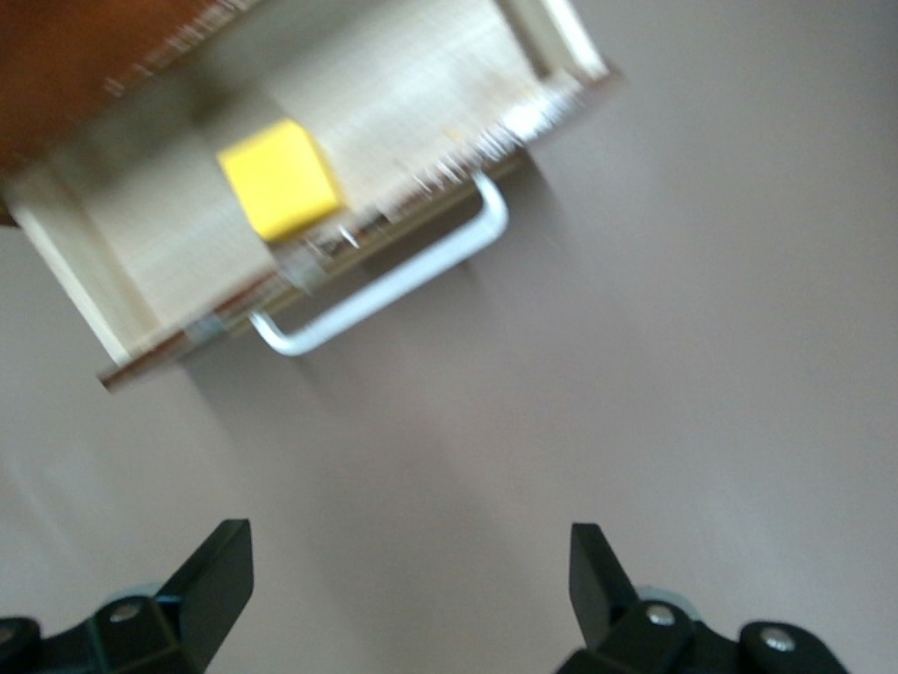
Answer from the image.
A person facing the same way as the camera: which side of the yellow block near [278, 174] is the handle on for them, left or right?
Right
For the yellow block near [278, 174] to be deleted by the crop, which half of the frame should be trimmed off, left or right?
Left
